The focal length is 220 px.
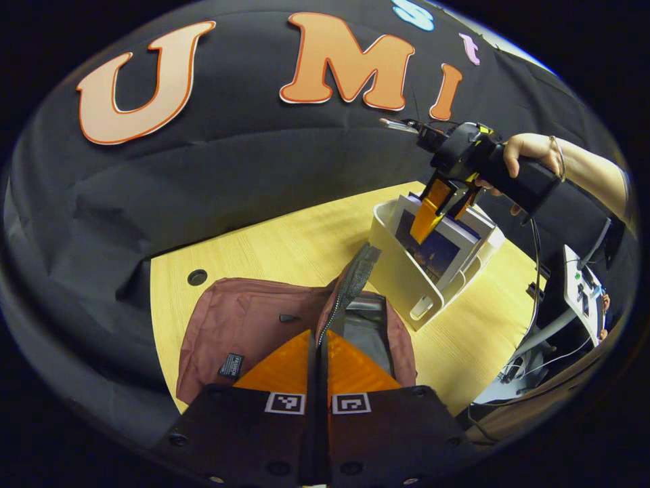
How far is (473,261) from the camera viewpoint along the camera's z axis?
0.42 meters

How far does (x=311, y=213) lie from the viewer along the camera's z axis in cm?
72.1

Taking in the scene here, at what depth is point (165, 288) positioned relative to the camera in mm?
449

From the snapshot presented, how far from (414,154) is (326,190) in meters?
0.41

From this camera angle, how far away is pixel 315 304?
37.5 cm

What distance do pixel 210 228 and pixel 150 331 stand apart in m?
0.37

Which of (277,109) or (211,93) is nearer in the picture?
(211,93)

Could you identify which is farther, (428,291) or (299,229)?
(299,229)

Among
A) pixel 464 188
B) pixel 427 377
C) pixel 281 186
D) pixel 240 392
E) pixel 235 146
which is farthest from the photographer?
pixel 281 186

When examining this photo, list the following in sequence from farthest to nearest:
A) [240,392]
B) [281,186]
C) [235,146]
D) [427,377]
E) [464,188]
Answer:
[281,186] > [235,146] > [427,377] > [464,188] > [240,392]

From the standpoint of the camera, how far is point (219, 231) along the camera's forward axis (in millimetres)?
593

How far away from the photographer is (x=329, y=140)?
516 millimetres

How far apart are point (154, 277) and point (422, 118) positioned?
1030 mm

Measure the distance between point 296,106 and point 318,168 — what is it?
0.23 meters

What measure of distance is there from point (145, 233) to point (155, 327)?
28.3 cm

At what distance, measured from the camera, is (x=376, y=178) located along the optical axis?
2.515 ft

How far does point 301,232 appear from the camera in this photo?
2.125 feet

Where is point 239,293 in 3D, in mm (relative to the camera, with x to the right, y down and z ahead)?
(-152, 99, 354)

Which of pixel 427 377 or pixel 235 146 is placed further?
pixel 235 146

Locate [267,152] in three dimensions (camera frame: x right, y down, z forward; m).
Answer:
(-0.133, -0.249, 0.460)

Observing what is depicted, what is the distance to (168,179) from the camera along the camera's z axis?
37.4cm

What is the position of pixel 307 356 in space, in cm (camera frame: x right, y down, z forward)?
(-0.9, 6.9, 10.2)

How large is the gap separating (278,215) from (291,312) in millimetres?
408
